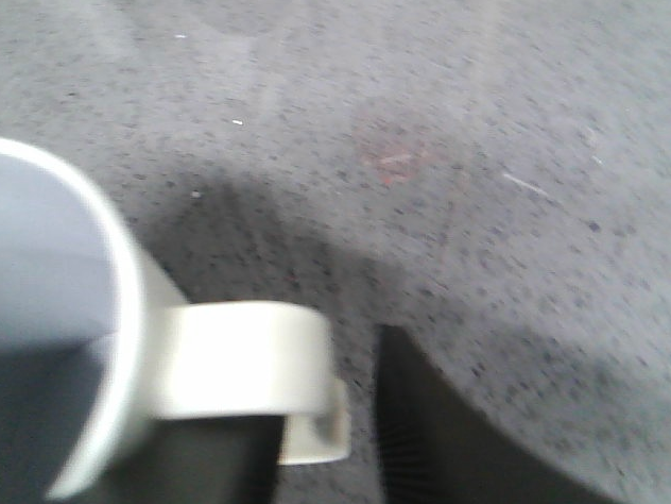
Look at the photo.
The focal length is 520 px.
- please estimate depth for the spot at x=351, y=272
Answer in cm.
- 19.6 centimeters
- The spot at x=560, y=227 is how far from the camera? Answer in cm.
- 20.0 centimeters
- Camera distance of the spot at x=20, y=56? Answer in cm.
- 26.6 centimeters
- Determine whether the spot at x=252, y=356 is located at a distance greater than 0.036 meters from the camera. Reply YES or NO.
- YES
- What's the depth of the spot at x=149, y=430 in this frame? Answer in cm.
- 7.4 centimeters
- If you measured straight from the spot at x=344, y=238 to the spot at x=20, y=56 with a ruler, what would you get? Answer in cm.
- 20.0 centimeters
